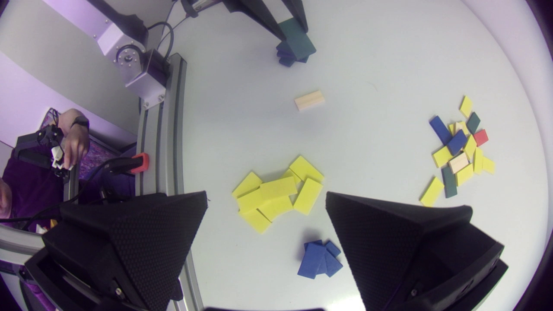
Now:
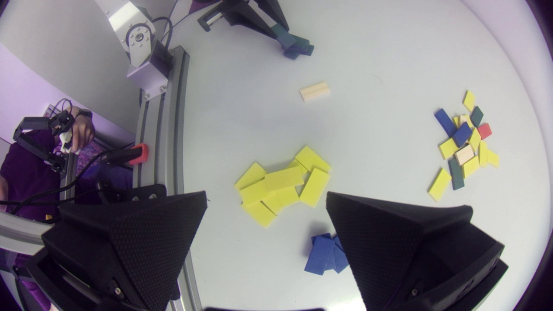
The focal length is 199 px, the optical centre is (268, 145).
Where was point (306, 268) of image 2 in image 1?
[299, 272]
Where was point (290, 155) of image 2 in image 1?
[284, 165]
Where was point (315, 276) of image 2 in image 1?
[307, 279]
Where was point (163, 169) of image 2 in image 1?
[164, 175]
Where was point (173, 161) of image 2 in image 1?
[173, 170]
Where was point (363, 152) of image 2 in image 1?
[356, 161]
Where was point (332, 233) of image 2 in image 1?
[325, 239]
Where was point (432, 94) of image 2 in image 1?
[428, 101]
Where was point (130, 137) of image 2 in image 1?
[131, 137]
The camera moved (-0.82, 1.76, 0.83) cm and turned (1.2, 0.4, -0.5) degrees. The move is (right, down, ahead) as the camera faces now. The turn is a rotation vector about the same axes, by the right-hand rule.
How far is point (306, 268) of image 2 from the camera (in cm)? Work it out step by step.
Same point in image 1: (299, 272)
Lens distortion: too large to triangulate
Estimated depth ≈ 17.7 cm
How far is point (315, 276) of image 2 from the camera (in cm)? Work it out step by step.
Same point in image 1: (307, 279)
Lens distortion: too large to triangulate
Estimated depth ≈ 19.1 cm
